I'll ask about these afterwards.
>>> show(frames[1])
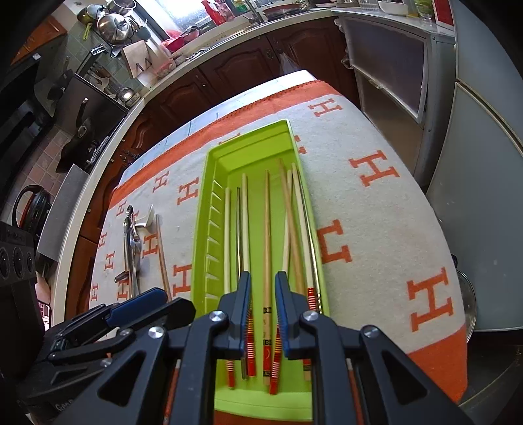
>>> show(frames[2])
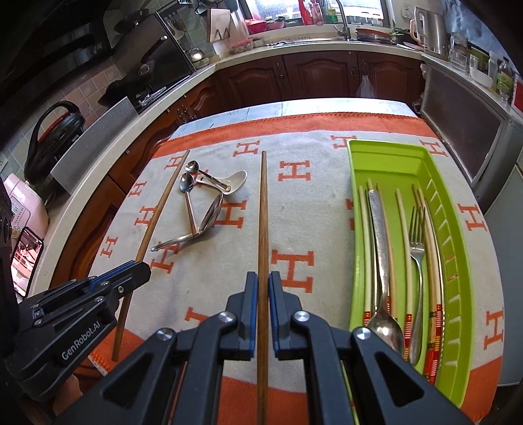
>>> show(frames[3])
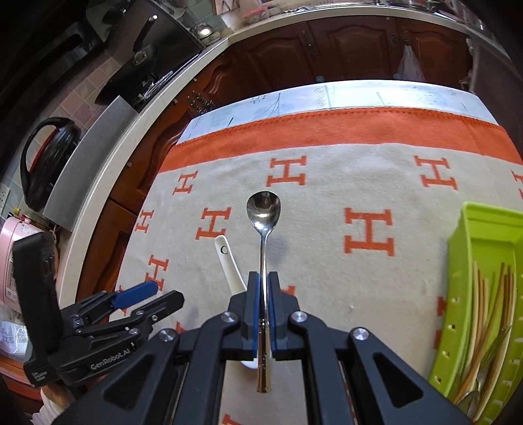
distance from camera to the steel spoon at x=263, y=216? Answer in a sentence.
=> The estimated depth of the steel spoon at x=263, y=216 from the camera is 149 millimeters.
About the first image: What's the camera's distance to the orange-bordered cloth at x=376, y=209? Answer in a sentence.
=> The orange-bordered cloth at x=376, y=209 is at a depth of 174 millimeters.
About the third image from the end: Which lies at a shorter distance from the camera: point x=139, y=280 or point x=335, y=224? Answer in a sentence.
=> In the comparison between point x=139, y=280 and point x=335, y=224, the closer to the camera is point x=335, y=224.
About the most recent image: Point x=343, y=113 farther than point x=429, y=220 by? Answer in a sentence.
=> Behind point x=429, y=220, at a greater camera distance, sits point x=343, y=113, by 94 millimeters.
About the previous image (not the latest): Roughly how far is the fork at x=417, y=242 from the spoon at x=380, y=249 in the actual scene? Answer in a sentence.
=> The segment joining the fork at x=417, y=242 and the spoon at x=380, y=249 has a length of 48 millimeters.
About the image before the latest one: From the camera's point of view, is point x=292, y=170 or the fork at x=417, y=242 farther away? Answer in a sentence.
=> Ranking the fork at x=417, y=242 and point x=292, y=170 by depth, the farther comes out as point x=292, y=170.
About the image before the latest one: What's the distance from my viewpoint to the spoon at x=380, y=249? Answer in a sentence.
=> The spoon at x=380, y=249 lies at roughly 173 millimeters from the camera.
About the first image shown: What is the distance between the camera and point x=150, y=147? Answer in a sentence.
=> From the lens, point x=150, y=147 is about 826 millimeters away.
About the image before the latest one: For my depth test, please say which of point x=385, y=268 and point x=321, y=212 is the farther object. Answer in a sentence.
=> Between point x=385, y=268 and point x=321, y=212, the greater distance from the camera belongs to point x=321, y=212.
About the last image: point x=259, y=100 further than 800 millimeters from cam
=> No
